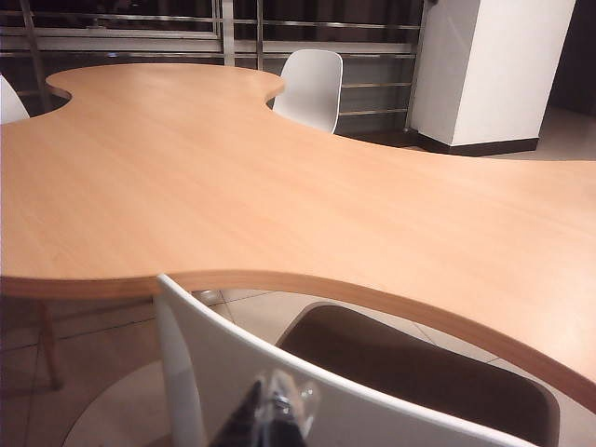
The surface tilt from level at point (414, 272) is 0 deg.
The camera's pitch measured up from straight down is 63 deg.
